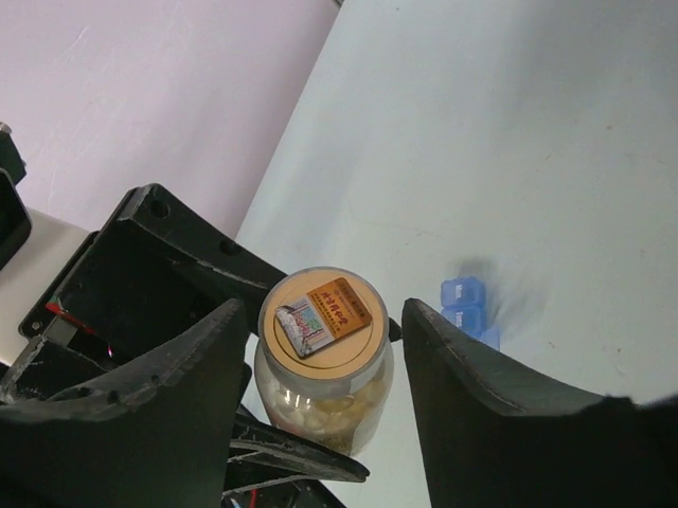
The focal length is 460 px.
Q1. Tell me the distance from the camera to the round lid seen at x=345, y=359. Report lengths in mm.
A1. 130 millimetres.

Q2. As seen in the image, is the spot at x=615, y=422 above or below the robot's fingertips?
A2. Below.

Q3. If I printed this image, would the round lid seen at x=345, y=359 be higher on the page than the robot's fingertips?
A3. No.

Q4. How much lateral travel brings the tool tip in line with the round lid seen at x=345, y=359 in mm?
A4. 6 millimetres to the right.

